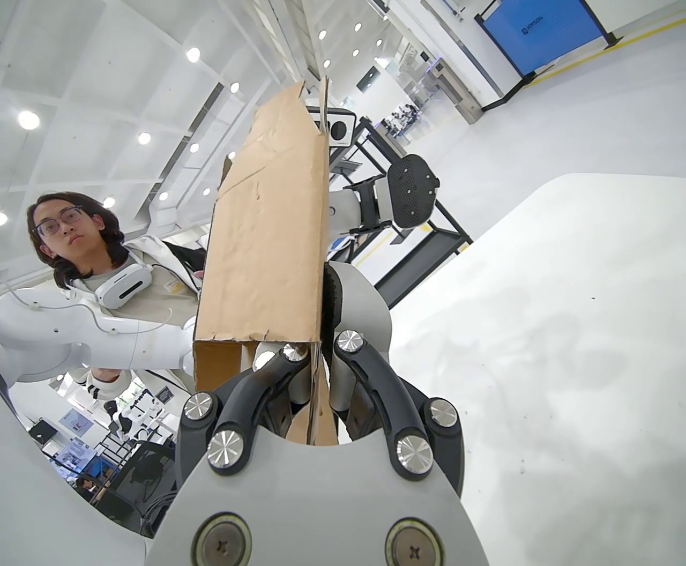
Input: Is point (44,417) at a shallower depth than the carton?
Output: No
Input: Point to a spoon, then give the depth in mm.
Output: Not in the image
